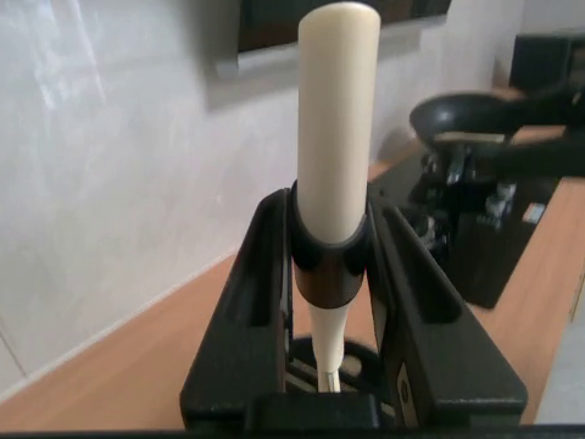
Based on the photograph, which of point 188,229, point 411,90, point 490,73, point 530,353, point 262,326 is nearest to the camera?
point 262,326

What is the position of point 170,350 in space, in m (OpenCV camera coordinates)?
(-0.183, 0.196, 0.590)

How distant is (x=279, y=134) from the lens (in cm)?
89.6

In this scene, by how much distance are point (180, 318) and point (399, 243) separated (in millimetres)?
616

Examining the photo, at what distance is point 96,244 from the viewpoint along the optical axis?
616 mm

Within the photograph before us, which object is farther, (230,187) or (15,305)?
(230,187)

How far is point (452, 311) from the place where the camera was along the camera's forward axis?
0.077 metres

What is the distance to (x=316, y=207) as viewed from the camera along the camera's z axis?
9.4 centimetres

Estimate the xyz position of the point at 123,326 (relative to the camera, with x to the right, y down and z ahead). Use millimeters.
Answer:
(-277, 175, 647)

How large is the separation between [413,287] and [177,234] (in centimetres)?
69.2

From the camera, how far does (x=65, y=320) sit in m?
0.608

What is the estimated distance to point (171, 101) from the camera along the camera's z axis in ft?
2.168

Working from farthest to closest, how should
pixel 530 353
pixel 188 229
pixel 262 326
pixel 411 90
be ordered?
pixel 411 90
pixel 188 229
pixel 530 353
pixel 262 326

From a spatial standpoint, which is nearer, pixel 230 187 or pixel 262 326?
pixel 262 326

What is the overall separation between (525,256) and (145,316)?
65.4cm

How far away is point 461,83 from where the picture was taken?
4.424 ft

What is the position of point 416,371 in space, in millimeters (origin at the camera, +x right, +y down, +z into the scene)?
(22, 27, 68)

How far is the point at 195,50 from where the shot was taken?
0.675m

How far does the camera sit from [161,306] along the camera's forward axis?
0.680 m

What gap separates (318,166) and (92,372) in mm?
604

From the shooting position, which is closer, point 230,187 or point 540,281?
point 540,281

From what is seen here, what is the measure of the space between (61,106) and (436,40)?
3.390ft
